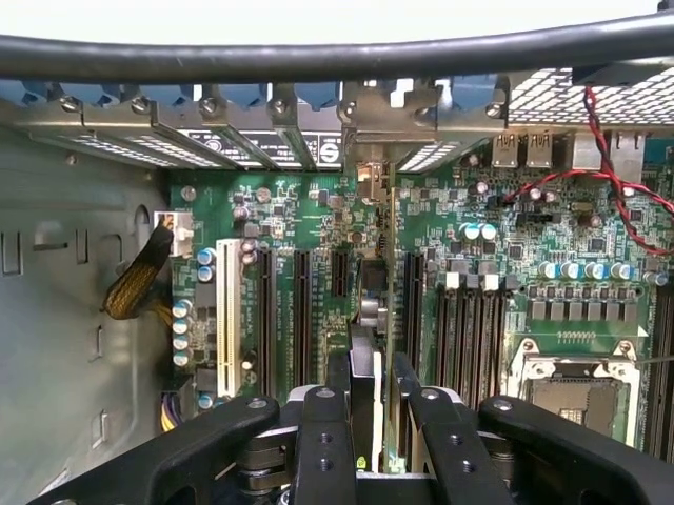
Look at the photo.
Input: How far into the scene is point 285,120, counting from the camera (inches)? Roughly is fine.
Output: About 5 inches
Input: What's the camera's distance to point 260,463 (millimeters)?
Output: About 98 millimeters
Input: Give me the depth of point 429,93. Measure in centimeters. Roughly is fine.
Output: About 12 centimeters
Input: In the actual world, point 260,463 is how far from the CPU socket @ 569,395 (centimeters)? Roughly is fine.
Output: About 21 centimeters
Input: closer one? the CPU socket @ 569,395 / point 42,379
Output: Point 42,379
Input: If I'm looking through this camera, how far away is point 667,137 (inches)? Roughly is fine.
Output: About 8 inches
